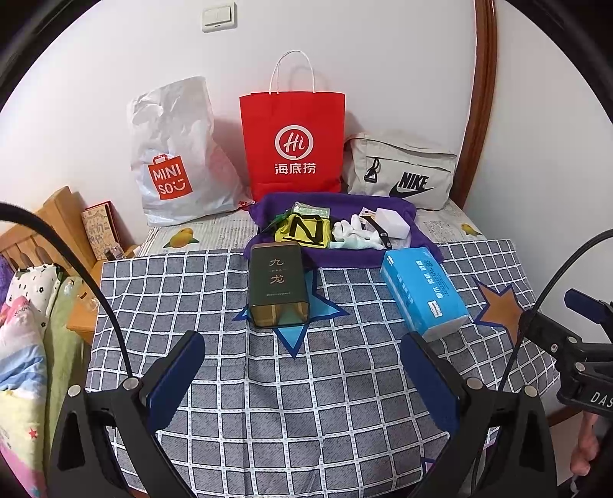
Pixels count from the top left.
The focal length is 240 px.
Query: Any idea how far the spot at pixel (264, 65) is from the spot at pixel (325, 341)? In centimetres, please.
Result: 64.0 cm
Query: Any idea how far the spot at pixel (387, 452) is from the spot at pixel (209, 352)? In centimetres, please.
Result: 27.3 cm
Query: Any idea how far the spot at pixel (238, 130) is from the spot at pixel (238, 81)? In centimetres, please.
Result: 14.7 cm
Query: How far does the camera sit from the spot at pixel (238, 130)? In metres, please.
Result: 0.552 m
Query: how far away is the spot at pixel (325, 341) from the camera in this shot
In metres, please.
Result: 0.321 m
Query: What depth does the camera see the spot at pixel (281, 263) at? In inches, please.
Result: 13.5 in
